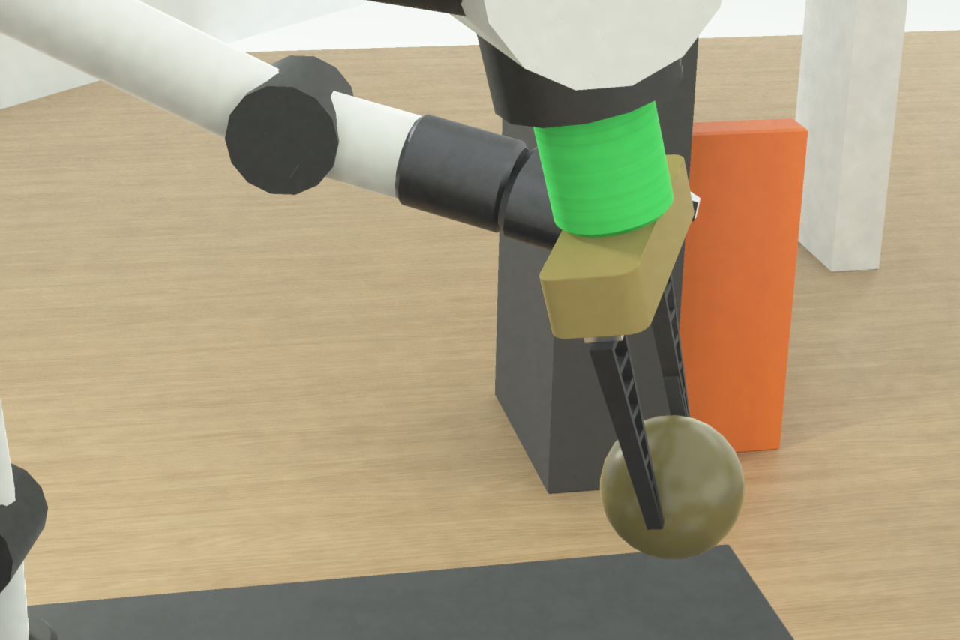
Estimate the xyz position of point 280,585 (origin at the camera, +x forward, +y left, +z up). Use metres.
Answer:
(1.267, 0.132, -0.177)

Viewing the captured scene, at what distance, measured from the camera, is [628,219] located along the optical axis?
0.796m

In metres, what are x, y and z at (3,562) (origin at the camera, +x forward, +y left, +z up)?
(1.071, 0.268, -0.136)

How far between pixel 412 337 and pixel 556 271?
9.148 ft

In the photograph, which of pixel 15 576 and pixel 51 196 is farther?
pixel 51 196

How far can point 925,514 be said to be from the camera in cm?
295.3

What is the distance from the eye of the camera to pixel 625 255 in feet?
2.568

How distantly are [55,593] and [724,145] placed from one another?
119.8 centimetres

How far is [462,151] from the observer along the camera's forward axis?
39.37 inches

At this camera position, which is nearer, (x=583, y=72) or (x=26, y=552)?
(x=583, y=72)

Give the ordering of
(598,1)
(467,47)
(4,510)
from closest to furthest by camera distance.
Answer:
(598,1) < (4,510) < (467,47)

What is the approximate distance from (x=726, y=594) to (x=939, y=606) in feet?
4.993

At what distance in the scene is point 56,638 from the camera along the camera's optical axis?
3.743 ft

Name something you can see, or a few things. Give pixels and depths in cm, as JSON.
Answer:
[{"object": "ball", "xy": [684, 489], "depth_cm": 85.0}]

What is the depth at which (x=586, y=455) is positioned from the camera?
9.753 feet

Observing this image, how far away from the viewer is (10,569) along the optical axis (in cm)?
107.3

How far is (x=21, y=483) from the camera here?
1.111 meters

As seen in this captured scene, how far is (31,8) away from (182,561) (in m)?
1.870
